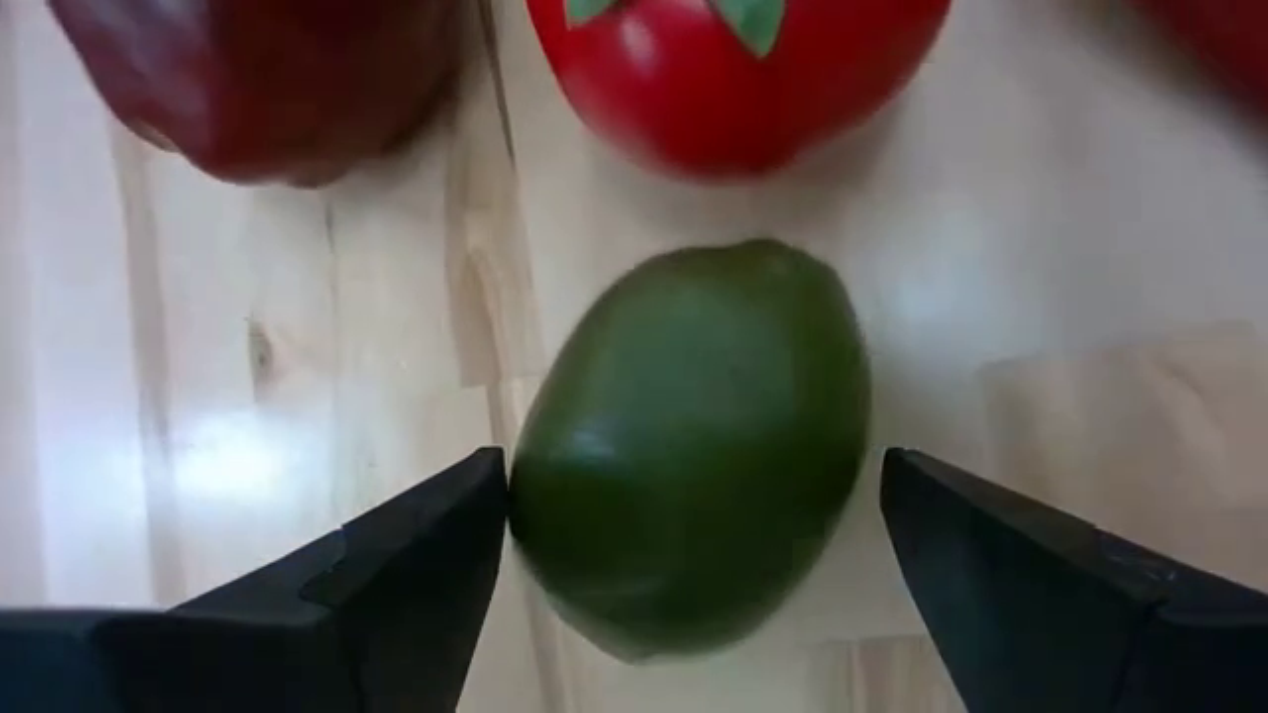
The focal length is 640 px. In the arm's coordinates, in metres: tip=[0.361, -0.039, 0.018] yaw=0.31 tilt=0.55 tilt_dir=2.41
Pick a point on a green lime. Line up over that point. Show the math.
Green lime: pixel (694, 446)
Spot straight below the gripper: (698, 474)
Offset right in the image ~ 0.004 m
Offset up in the image ~ 0.005 m
Image right, in the arm's axes = (cos(yaw), sin(yaw)) = (cos(0.31), sin(0.31)) = (0.952, 0.305)
Image up, in the arm's axes = (-sin(yaw), cos(yaw)) = (-0.305, 0.952)
Move = offset right * image right + offset up * image up = 0.004 * (0.952, 0.305) + 0.005 * (-0.305, 0.952) = (0.002, 0.006) m
Goal = tip + move = (0.361, -0.039) + (0.002, 0.006) = (0.363, -0.033) m
Distance to move = sqrt(0.002**2 + 0.006**2) = 0.006 m
Lined up already (within 0.02 m)? 0.006 < 0.02, so yes
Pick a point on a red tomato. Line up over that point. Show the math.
Red tomato: pixel (738, 80)
Spot straight below the gripper: (698, 474)
Offset right in the image ~ 0.012 m
Offset up in the image ~ 0.054 m
Image right, in the arm's axes = (cos(yaw), sin(yaw)) = (cos(0.31), sin(0.31)) = (0.952, 0.305)
Image up, in the arm's axes = (-sin(yaw), cos(yaw)) = (-0.305, 0.952)
Move = offset right * image right + offset up * image up = 0.012 * (0.952, 0.305) + 0.054 * (-0.305, 0.952) = (-0.005, 0.055) m
Goal = tip + move = (0.361, -0.039) + (-0.005, 0.055) = (0.356, 0.016) m
Distance to move = sqrt((-0.005)**2 + 0.055**2) = 0.055 m
Lined up already (within 0.02 m)? 0.055 >= 0.02, so no
